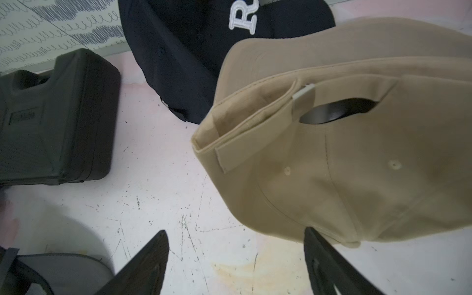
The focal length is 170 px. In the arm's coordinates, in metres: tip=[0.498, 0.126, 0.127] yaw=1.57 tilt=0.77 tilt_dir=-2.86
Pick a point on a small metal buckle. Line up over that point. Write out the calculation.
Small metal buckle: pixel (302, 92)
Where the gripper would land: (244, 229)
Gap right in the image ≈ 0.045 m
Gap up in the image ≈ 0.085 m
Image right, in the arm's axes = (cos(yaw), sin(yaw)) = (cos(1.57), sin(1.57)) = (0.001, 1.000)
Image up, in the arm's axes = (-sin(yaw), cos(yaw)) = (-1.000, 0.001)
Move = gap right * image right + gap up * image up = 0.045 * (0.001, 1.000) + 0.085 * (-1.000, 0.001) = (-0.085, 0.045) m
Target = tip + move = (0.498, 0.126) + (-0.085, 0.045) = (0.413, 0.171) m
Distance to move = sqrt((-0.085)^2 + 0.045^2) = 0.096 m
Lined up already (within 0.02 m)? 0.096 >= 0.02, so no
